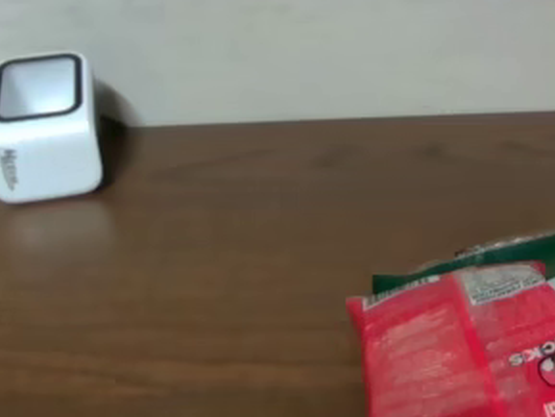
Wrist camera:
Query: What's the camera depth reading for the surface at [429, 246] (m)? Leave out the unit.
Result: 0.420
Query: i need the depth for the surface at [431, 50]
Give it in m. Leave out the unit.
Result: 0.569
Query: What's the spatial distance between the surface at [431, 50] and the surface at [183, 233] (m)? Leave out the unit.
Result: 0.289
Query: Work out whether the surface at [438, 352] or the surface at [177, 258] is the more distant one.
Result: surface at [177, 258]
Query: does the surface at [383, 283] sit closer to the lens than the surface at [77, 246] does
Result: yes
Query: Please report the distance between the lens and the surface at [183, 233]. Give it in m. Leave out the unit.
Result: 0.456
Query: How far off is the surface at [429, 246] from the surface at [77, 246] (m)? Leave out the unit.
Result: 0.248
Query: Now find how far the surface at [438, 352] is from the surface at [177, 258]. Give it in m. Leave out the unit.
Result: 0.210
